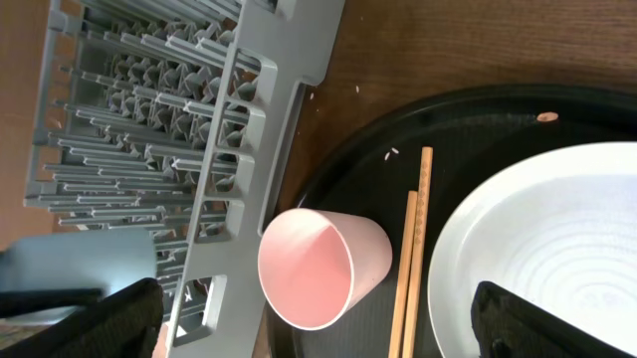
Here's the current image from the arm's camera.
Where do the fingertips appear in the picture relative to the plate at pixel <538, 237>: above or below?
Below
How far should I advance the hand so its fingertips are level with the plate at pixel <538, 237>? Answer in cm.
~9.5 centimeters
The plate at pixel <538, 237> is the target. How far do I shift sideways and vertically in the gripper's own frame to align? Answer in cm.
Right 13.8 centimeters, then down 4.5 centimeters
